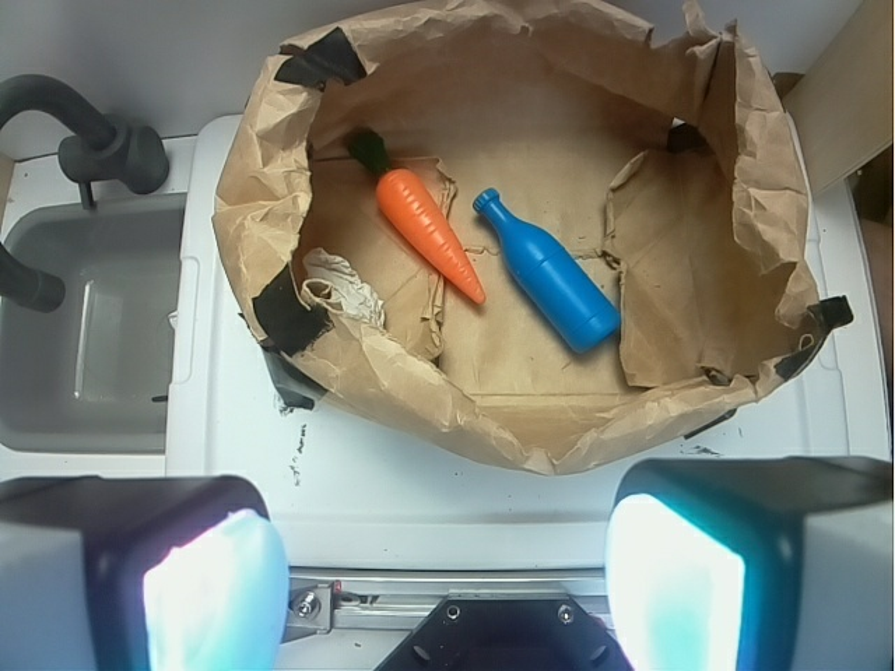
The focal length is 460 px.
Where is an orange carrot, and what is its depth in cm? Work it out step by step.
Pixel: (409, 206)
Edges: (400, 231), (438, 207)
Size in pixels = sqrt((438 - 400)^2 + (231 - 207)^2) = 45 px
True size ≈ 2.6 cm
Depth = focal length * true size / size in pixels = 460 * 2.6 / 45 = 26.6 cm
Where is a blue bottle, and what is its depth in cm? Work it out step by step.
Pixel: (574, 304)
Edges: (482, 193), (602, 338)
Size in pixels = sqrt((602 - 482)^2 + (338 - 193)^2) = 188 px
True size ≈ 10.9 cm
Depth = focal length * true size / size in pixels = 460 * 10.9 / 188 = 26.7 cm
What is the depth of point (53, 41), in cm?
23.9
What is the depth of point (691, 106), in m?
0.222
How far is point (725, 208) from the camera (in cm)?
25.8
